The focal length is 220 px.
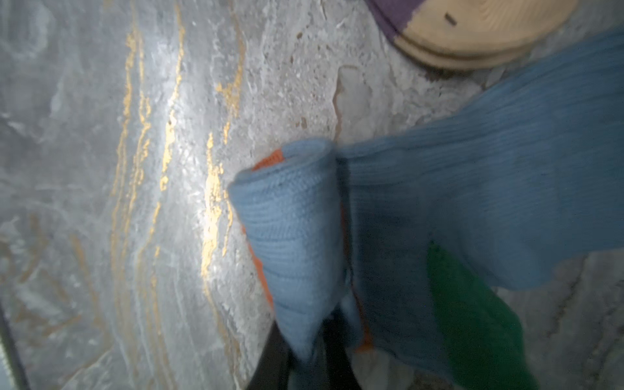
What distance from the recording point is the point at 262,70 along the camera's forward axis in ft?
0.30

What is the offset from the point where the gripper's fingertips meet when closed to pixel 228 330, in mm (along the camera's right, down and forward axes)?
(-33, 12, 10)

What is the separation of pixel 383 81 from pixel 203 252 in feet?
0.35

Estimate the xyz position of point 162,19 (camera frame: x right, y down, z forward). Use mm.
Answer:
(-55, -64, 87)

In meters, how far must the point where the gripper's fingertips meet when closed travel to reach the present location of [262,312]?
0.02

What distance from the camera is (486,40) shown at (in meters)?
0.08

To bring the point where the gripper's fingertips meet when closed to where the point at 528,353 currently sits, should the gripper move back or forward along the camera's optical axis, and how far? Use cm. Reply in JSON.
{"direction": "forward", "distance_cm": 2.5}

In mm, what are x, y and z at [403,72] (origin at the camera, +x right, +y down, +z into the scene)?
(45, -49, 97)

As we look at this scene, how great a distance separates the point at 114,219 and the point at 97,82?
0.173 feet

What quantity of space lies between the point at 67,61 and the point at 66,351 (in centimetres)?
11.8

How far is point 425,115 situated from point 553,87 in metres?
0.06

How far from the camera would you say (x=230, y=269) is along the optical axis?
101mm

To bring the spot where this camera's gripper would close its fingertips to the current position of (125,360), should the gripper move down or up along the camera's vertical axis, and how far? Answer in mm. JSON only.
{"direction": "down", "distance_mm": 24}

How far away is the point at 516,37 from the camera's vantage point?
75 millimetres

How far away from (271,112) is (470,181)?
9.6cm

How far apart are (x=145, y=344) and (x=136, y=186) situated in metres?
0.07

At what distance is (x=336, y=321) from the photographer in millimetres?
84

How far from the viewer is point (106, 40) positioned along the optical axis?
8.6 centimetres

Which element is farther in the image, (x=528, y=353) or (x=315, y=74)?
(x=528, y=353)

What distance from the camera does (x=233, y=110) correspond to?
0.305 ft

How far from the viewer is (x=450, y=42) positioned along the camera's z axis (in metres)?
0.08

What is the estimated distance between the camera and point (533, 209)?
0.10 m

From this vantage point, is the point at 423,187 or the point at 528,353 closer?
the point at 423,187

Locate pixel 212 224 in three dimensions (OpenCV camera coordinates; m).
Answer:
(-0.040, 0.014, 0.098)
